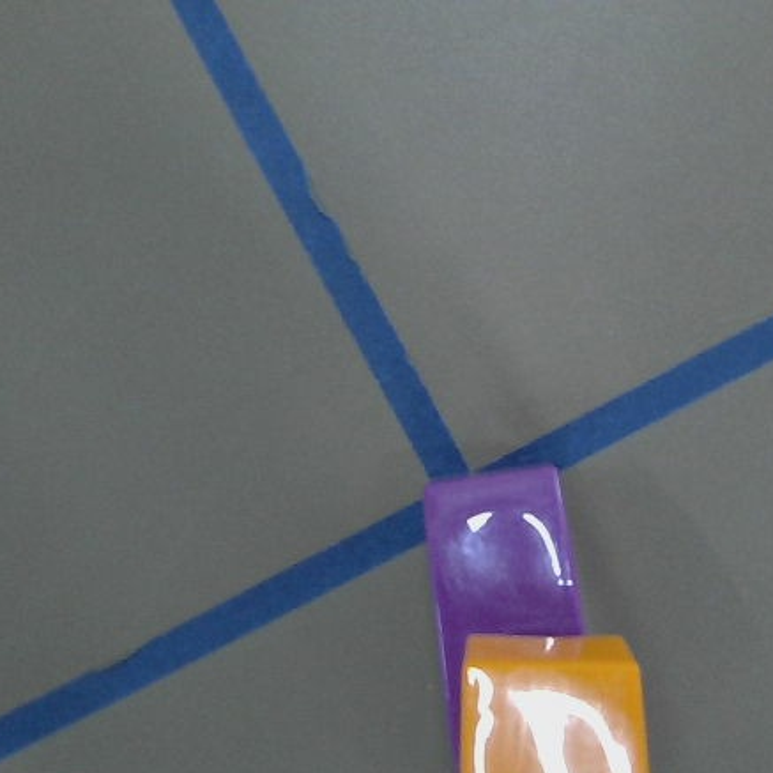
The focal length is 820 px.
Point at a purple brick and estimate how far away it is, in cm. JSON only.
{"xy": [499, 559], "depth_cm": 17.6}
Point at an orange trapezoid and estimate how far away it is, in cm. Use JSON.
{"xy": [552, 745], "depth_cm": 13.9}
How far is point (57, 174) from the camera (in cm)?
20.6
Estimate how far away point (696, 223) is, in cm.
20.1
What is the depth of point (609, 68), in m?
0.201
